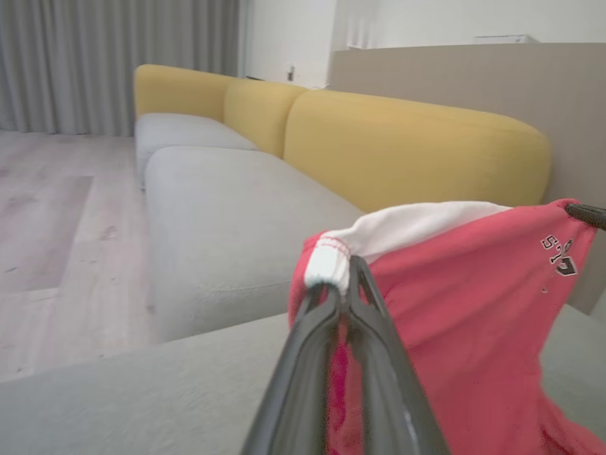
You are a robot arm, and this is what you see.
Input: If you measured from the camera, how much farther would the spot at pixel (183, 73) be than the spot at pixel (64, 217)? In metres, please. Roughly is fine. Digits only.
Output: 1.0
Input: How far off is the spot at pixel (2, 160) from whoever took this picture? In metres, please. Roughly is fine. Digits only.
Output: 2.1
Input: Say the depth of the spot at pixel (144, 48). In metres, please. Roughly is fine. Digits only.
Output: 3.0
